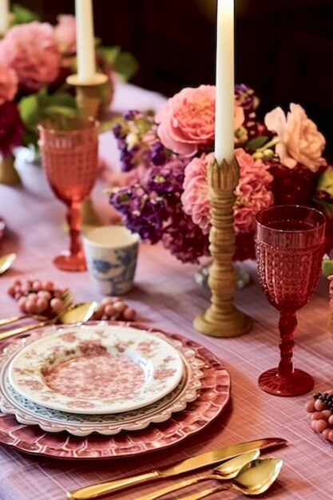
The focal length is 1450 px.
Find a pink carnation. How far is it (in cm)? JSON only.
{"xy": [244, 191], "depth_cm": 159.4}
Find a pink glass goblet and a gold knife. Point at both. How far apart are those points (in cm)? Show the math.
Pink glass goblet: at (289, 282), depth ≈ 146.0 cm
Gold knife: at (176, 468), depth ≈ 134.9 cm
Offset across the image ≈ 20.5 cm
Depth offset = 146.0 - 134.9 = 11.1 cm
Total distance = √(offset across the image² + depth offset²) = √(20.5² + 11.1²) = 23.3 cm
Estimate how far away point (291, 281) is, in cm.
145.9
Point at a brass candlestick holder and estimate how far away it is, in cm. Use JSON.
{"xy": [222, 257], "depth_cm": 158.8}
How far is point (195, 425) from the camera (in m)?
1.397
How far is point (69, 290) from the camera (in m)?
1.697
